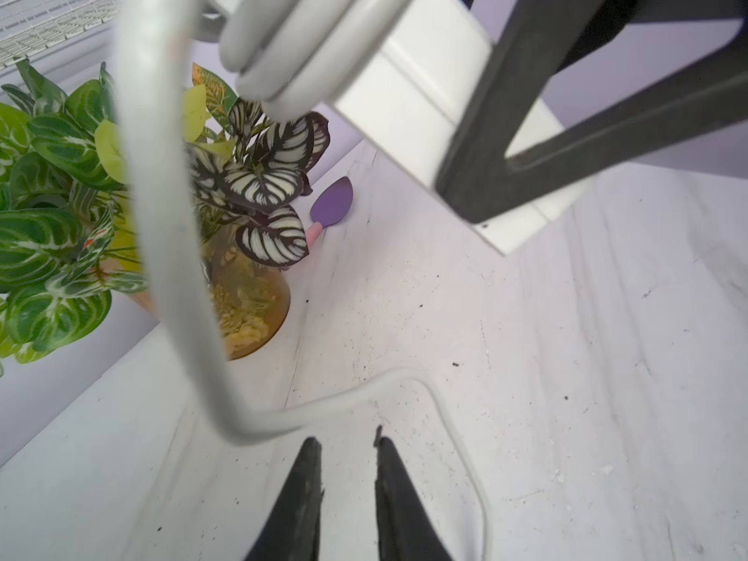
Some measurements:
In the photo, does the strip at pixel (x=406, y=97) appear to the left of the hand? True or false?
false

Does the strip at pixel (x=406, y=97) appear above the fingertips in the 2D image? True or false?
True.

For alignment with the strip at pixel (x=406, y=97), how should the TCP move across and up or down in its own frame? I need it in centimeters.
The alignment correction needed for the strip at pixel (x=406, y=97) in the gripper's frame is 1.2cm right and 8.9cm up.

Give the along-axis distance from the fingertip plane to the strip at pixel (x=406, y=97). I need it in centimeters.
Along the tool axis, the strip at pixel (x=406, y=97) sits beyond the tool tip by 1.5cm.

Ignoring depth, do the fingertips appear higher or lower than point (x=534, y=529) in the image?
The fingertips are higher in the image.

